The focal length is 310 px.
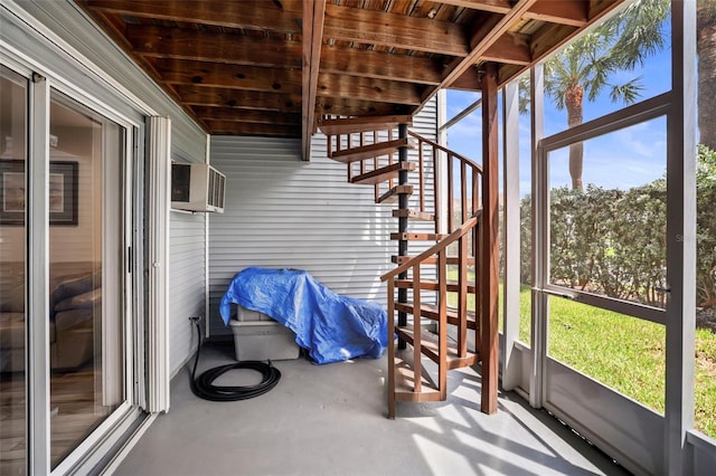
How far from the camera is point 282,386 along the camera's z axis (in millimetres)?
2848

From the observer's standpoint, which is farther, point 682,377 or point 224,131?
point 224,131

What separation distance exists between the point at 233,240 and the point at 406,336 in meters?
2.57

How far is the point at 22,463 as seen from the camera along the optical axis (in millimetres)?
1383

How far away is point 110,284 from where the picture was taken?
6.90 ft

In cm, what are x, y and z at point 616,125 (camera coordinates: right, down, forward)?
(163, -71, 196)

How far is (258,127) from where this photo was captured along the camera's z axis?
3.91 meters

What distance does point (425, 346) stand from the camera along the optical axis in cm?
257

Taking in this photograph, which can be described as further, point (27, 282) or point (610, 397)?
point (610, 397)

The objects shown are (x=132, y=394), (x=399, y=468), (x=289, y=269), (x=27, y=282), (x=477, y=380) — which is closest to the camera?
(x=27, y=282)

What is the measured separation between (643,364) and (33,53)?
350cm

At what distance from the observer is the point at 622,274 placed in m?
1.97

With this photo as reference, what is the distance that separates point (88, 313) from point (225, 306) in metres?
1.42

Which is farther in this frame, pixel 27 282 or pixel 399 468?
pixel 399 468

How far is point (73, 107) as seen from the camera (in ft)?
5.62

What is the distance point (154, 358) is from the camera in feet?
7.68

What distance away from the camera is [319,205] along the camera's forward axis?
4.20 meters

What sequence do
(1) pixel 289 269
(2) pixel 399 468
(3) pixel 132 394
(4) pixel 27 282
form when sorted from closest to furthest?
(4) pixel 27 282, (2) pixel 399 468, (3) pixel 132 394, (1) pixel 289 269

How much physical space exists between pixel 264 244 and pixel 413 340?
2.45 meters

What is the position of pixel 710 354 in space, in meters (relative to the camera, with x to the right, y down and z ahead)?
(1.74, 0.58, 1.53)

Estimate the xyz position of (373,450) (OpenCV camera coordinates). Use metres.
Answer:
(0.10, 1.36, 1.99)

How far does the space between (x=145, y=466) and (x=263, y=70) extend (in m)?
2.89

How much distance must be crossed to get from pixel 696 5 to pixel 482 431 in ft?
9.00
